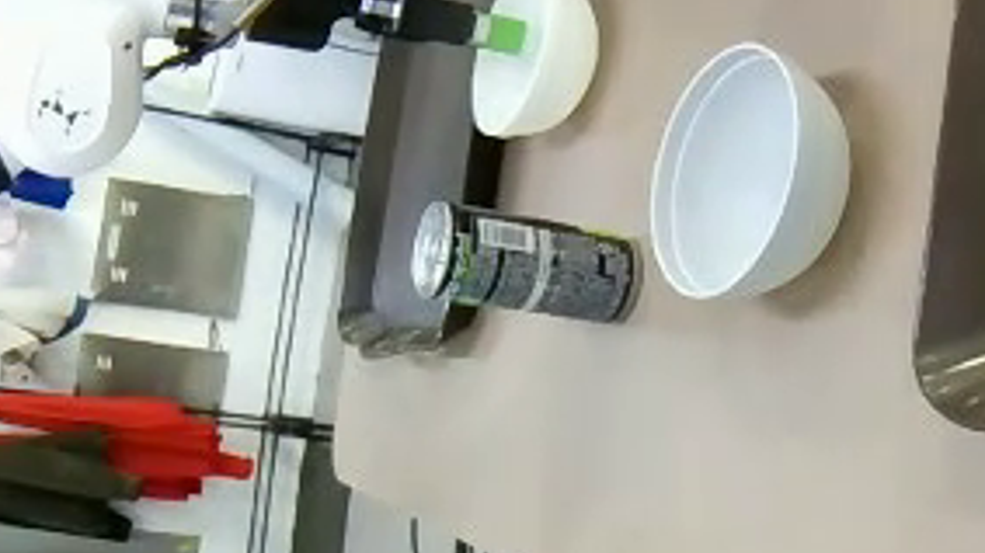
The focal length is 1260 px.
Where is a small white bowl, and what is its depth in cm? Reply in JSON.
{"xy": [708, 193], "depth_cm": 58.2}
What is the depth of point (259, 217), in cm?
377.4
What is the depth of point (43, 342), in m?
3.52
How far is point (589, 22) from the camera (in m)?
0.75
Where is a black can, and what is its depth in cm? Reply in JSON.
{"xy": [475, 255], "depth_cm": 63.3}
